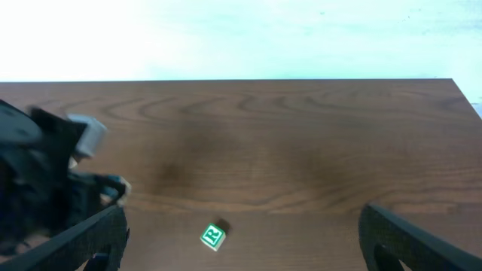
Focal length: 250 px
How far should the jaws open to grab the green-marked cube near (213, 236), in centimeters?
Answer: roughly 3.3 cm
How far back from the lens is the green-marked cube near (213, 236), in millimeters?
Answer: roughly 396 mm
